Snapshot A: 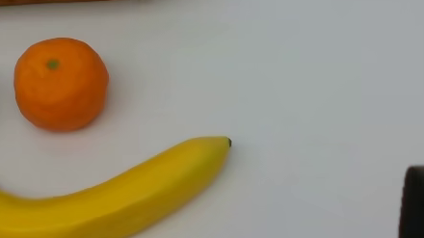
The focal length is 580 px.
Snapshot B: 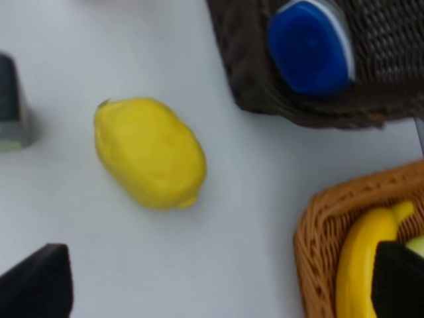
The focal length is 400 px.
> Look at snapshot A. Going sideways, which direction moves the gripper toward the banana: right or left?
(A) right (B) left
B
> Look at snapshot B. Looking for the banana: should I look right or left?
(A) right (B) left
A
